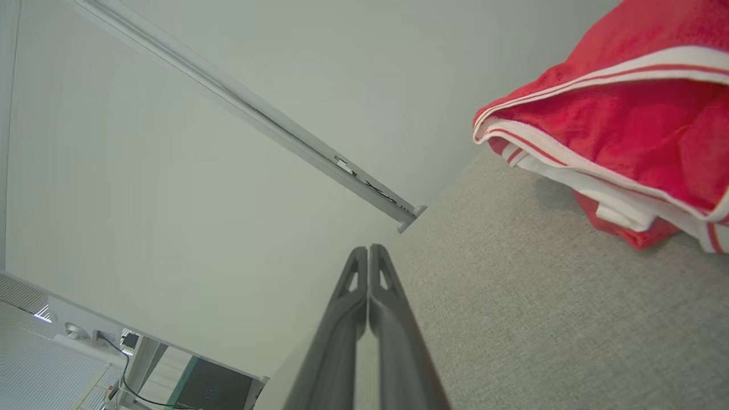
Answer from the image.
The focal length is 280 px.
the garment at (621, 119)/the spot at pixel (238, 393) closer to camera:
garment at (621, 119)
the spot at pixel (655, 66) depth from viewpoint (mm):
136
deeper of the spot at pixel (642, 339) and the spot at pixel (521, 106):
spot at pixel (521, 106)
farthest of the spot at pixel (58, 150) and the spot at pixel (246, 68):
spot at pixel (58, 150)
